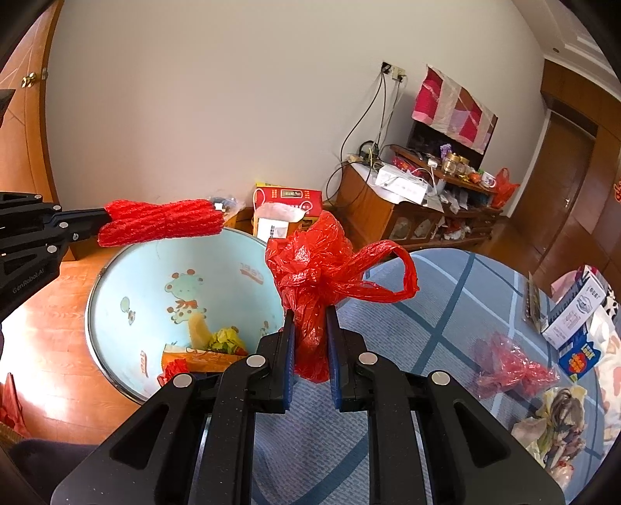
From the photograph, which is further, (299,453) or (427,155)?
(427,155)

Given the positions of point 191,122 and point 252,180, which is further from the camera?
point 252,180

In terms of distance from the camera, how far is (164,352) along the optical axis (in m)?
0.308

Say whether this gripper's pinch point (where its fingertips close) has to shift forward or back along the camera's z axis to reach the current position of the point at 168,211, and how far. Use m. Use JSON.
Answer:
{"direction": "forward", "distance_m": 0.040}

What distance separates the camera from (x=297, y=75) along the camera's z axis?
37.68 inches

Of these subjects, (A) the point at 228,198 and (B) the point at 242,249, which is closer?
(B) the point at 242,249

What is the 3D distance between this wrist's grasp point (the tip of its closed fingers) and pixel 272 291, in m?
0.169

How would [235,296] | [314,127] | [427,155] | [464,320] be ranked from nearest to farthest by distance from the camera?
1. [464,320]
2. [235,296]
3. [314,127]
4. [427,155]

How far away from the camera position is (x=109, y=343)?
0.168 metres

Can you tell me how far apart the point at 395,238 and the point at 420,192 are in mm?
330

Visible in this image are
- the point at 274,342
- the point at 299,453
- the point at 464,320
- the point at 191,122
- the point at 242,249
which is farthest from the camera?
the point at 191,122

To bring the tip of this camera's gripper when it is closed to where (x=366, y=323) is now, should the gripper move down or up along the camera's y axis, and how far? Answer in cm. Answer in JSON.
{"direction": "down", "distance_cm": 2.4}

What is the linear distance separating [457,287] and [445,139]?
58.15 inches

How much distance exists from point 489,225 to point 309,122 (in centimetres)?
174.1

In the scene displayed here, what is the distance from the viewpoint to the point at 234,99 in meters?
0.942

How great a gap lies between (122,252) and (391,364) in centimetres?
27.9

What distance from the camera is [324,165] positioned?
1350 millimetres

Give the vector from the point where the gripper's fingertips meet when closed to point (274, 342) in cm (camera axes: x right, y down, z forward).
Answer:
(-1.4, -0.2, -4.0)

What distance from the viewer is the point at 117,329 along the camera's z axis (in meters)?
0.195

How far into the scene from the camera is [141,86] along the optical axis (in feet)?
2.289

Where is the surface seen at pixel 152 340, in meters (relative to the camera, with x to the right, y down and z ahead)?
(-0.226, 0.125, 0.283)

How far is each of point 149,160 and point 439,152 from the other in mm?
1739

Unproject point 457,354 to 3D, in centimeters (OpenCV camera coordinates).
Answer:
(14.9, 9.9, 18.9)

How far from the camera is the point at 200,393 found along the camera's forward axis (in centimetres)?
6.3

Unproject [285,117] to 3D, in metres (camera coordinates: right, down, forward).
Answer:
(-0.111, -0.709, 1.092)

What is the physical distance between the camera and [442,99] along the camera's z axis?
1036 millimetres

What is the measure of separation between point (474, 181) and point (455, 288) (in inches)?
55.59
